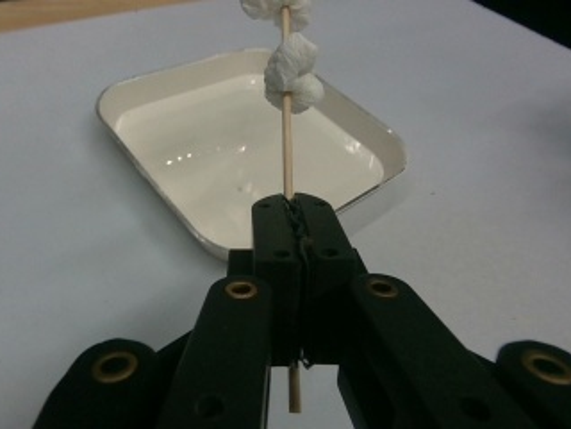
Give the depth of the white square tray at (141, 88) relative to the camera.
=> That's 0.241 m.
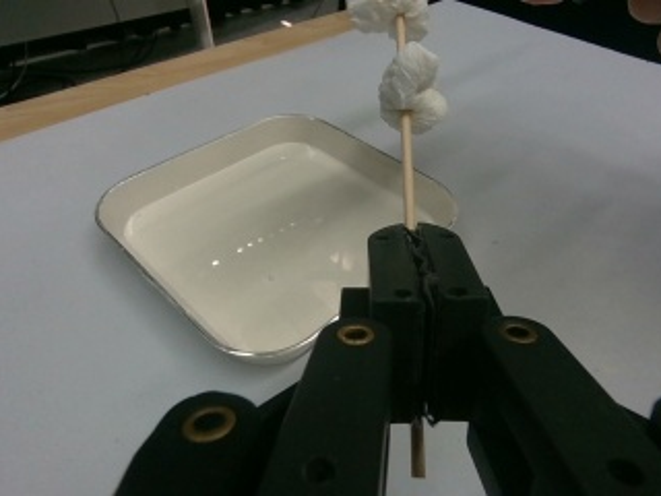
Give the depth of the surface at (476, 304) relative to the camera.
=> That's 0.075 m.
